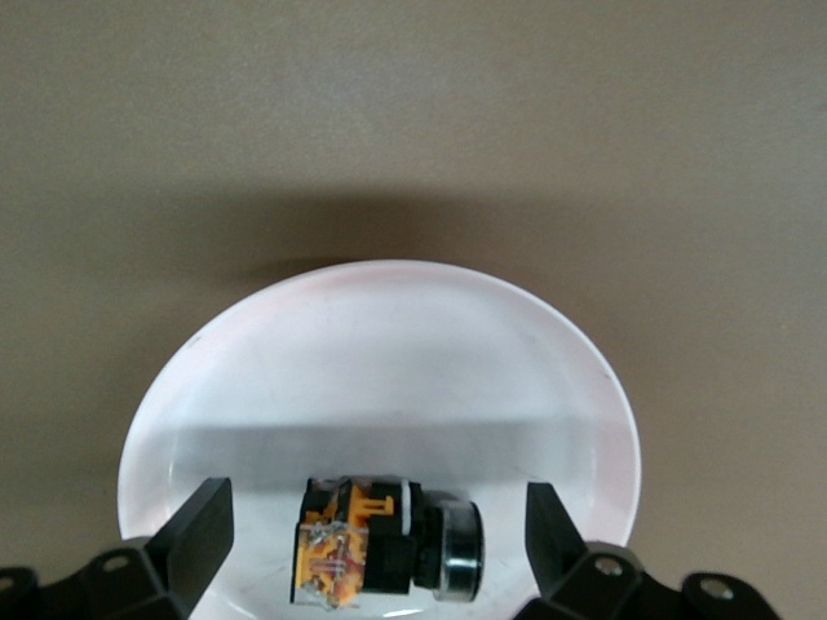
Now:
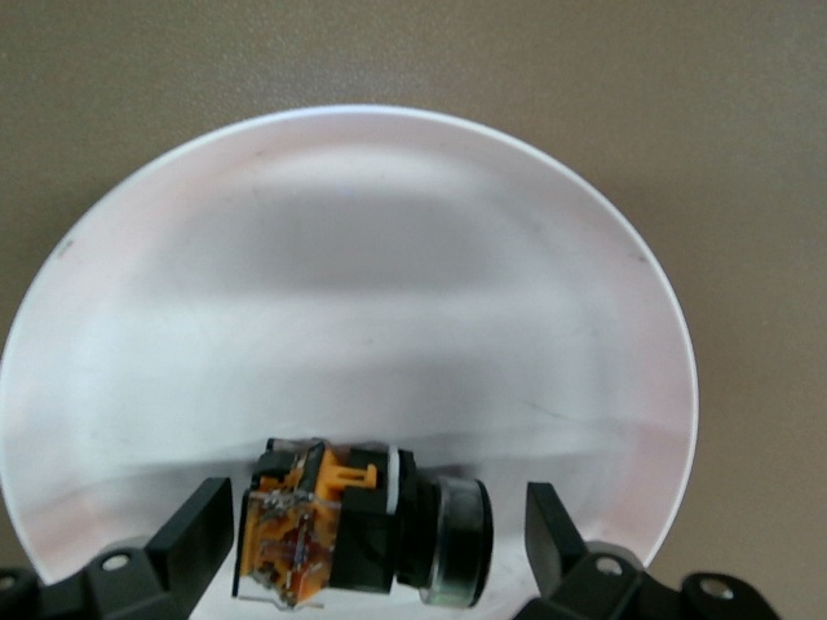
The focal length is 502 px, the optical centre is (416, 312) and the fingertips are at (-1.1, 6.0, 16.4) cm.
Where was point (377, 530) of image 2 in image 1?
[396, 547]
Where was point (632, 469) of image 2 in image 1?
[590, 515]
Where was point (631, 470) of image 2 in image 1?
[590, 516]
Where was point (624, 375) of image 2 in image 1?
[587, 448]
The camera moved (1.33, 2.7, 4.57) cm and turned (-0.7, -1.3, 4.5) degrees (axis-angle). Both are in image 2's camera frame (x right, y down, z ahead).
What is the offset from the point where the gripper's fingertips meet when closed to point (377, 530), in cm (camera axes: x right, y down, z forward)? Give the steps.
Match in image 1: (396, 547)
Lens distortion: small
Corrected for the turn = (396, 547) rotated by (0.7, 1.3, -4.5) degrees = (426, 540)
Disparity in x = 426 - 377 = 49 px
Pixels from centre = 426 - 416 = 10 px
Depth = (focal length × move right - pixels from centre × move ahead) / disparity = (502 × 1.33 - 10 × 4.57) / 49 = (667.66 - 45.7) / 49 = 621.96 / 49 = 12.7 cm
Right of the camera = (x - centre x) × depth / focal length = (377 - 416) × 12.7 / 502 = -1.0 cm
Down from the camera = (y - centre y) × depth / focal length = (530 - 312) × 12.7 / 502 = 5.5 cm
Offset = (right, down, depth) - fingertips = (-1.0, 5.5, 12.7) - (-1.1, 6.0, 16.4) = (0.1, -0.5, -3.7) cm
Would closing now pinch that exact spot? maybe
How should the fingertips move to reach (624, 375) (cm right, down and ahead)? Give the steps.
Match in image 1: (587, 448)
Lens distortion: small
Corrected for the turn = (587, 448) rotated by (0.7, 1.3, -4.5) degrees = (609, 428)
Disparity in y = 428 - 375 = 53 px
Pixels from centre = 428 - 312 = 116 px
Depth = (focal length × move down - pixels from centre × move ahead) / disparity = (502 × 2.7 - 116 × 4.57) / 53 = (1355.4 - 530.12) / 53 = 825.28 / 53 = 15.6 cm
Right of the camera = (x - centre x) × depth / focal length = (624 - 416) × 15.6 / 502 = 6.5 cm
Down from the camera = (y - centre y) × depth / focal length = (375 - 312) × 15.6 / 502 = 2.0 cm
Offset = (right, down, depth) - fingertips = (6.5, 2.0, 15.6) - (-1.1, 6.0, 16.4) = (7.6, -4.0, -0.8) cm
Would closing now pinch that exact spot? no
